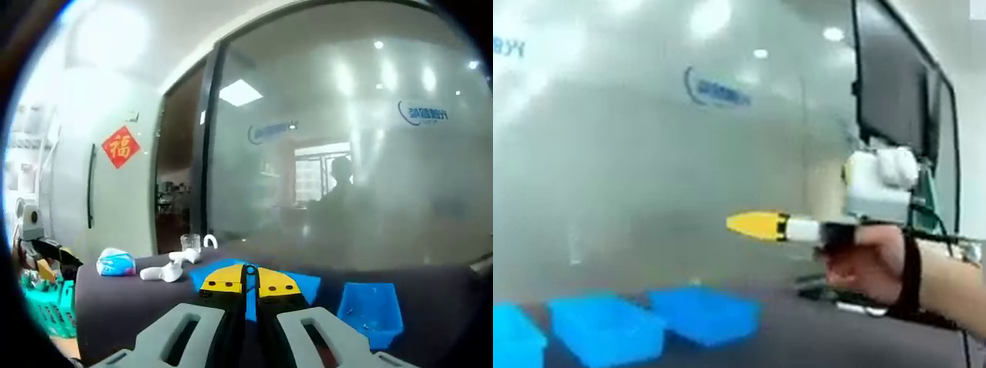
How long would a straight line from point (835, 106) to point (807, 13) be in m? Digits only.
0.385
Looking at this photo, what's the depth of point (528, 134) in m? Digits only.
0.651
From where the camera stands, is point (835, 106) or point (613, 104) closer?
point (613, 104)
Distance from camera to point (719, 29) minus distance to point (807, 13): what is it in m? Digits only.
-0.350
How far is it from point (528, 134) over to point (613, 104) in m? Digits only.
0.208
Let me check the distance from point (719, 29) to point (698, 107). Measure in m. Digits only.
0.268
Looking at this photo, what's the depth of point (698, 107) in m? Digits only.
0.972
